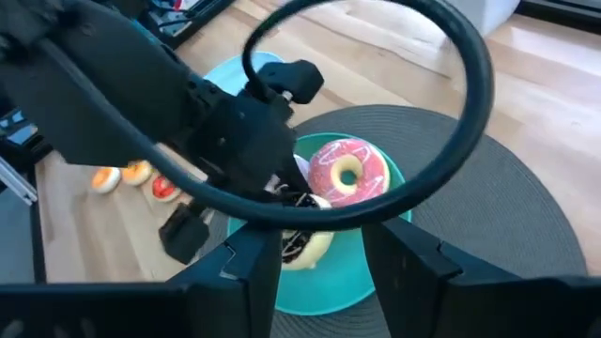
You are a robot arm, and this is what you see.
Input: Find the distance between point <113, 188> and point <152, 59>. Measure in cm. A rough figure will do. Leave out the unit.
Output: 44
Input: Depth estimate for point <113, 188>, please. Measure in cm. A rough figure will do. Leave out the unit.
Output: 50
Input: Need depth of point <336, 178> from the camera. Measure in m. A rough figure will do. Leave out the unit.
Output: 0.31
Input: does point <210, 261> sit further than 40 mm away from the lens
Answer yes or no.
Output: yes
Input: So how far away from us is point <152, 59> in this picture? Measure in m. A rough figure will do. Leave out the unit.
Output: 0.14
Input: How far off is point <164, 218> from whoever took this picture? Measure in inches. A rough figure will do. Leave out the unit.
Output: 17
